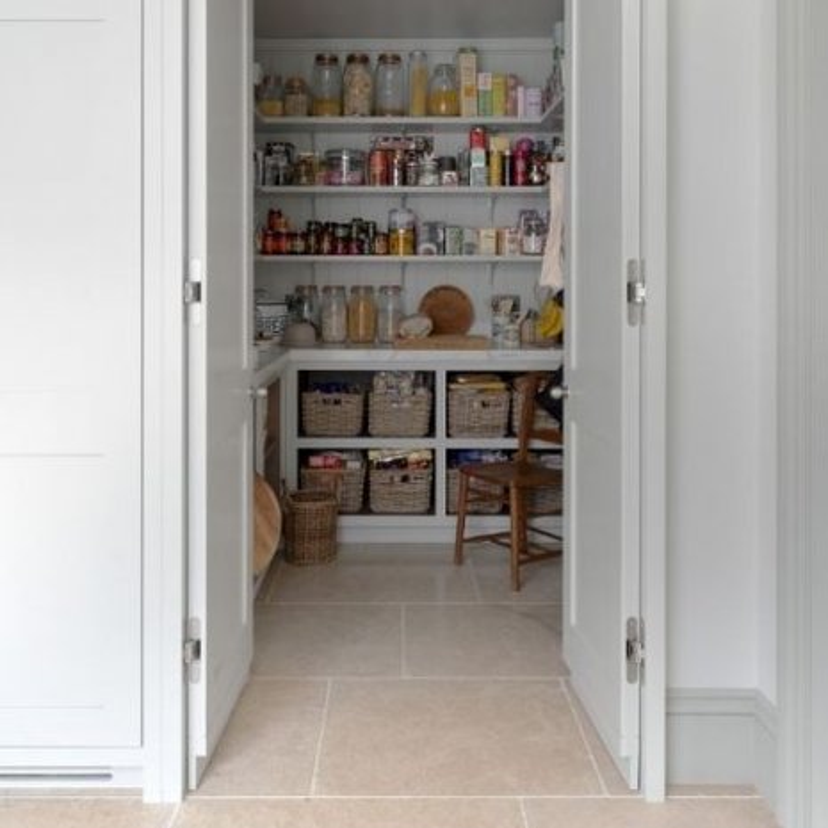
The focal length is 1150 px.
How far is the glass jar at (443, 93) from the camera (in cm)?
542.2
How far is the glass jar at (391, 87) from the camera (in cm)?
545.3
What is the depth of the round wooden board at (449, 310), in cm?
562.1
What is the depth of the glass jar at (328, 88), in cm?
544.5
